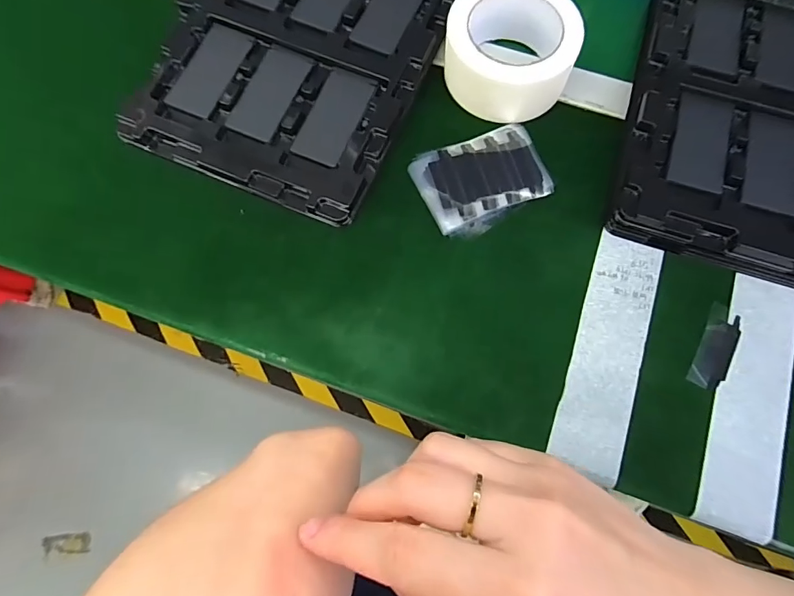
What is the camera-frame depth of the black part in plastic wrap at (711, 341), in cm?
33.8
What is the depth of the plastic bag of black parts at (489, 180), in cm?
37.5
